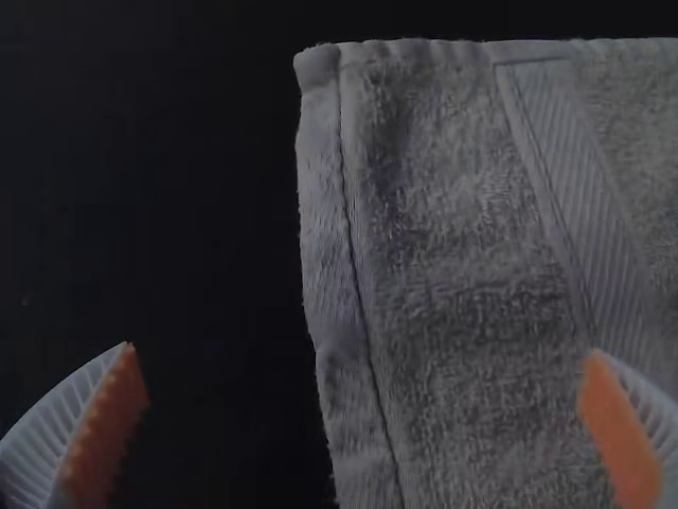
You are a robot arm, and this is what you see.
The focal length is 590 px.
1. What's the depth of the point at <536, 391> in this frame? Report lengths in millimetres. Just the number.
127
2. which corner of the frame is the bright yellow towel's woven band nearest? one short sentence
The towel is grey, not bright yellow, and its woven band is nearest the top right corner.
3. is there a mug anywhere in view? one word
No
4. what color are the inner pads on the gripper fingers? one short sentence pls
The inner pads are orange.
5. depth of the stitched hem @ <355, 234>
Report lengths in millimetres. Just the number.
141
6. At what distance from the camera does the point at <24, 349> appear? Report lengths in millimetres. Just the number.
134
